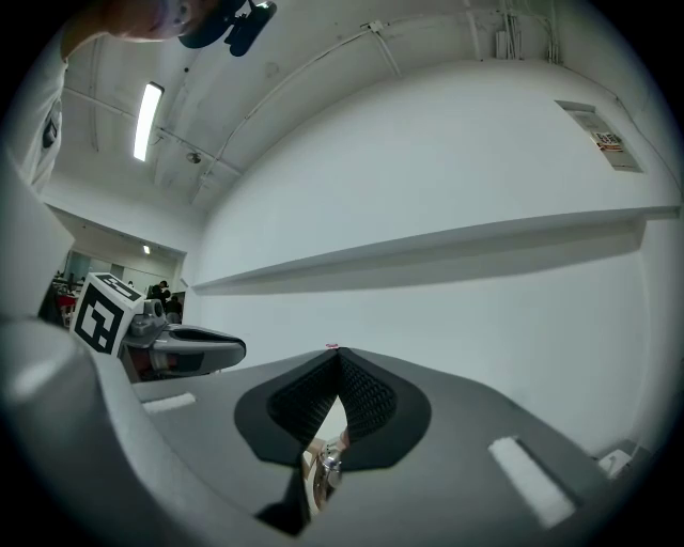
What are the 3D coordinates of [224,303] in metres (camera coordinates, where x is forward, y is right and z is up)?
(1.585, -1.349, -0.380)

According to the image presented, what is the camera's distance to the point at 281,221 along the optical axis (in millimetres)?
984

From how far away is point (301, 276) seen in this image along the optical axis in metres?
0.991

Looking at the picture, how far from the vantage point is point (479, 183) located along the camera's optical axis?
0.431 metres

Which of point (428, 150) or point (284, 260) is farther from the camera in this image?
point (284, 260)

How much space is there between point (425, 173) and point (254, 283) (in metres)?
1.405

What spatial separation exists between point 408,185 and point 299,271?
77.6cm

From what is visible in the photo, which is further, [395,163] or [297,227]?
[297,227]

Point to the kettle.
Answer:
(326, 465)

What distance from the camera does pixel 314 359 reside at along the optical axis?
9.4 centimetres

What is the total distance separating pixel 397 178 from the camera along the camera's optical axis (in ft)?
2.008

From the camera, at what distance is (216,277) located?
4.889ft

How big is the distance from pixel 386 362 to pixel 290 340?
99.3 centimetres

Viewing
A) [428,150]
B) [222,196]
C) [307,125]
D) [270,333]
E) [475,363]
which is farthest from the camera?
[222,196]

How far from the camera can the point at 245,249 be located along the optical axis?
119.8cm

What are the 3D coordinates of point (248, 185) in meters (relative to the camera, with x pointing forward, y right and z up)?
(1.603, -1.108, 1.002)

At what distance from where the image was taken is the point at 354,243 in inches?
25.59

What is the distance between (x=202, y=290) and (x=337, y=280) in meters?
2.850
